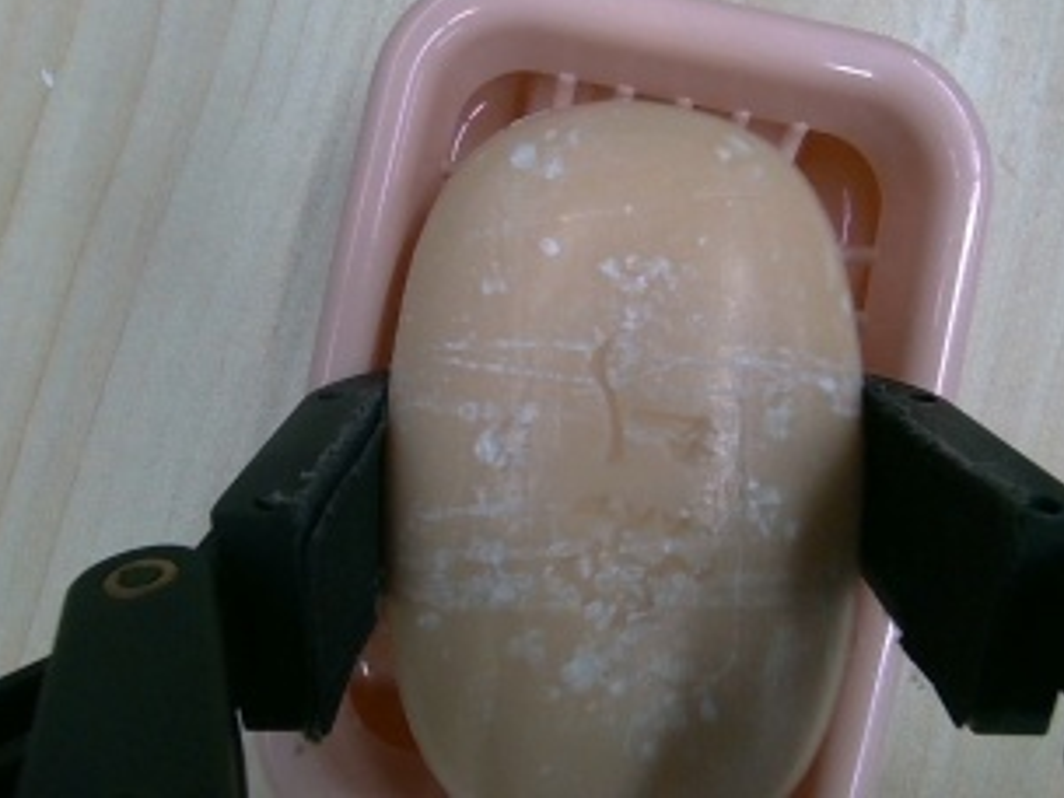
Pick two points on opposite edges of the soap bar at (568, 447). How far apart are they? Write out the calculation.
Physical size ≈ 5.1 cm
Edge pixels: (389, 445), (858, 452)
Size in pixels = √((858 − 389)² + (452 − 445)²) = 469 px
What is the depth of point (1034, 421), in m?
0.135
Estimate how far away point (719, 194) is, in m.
0.080
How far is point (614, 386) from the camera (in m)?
0.075
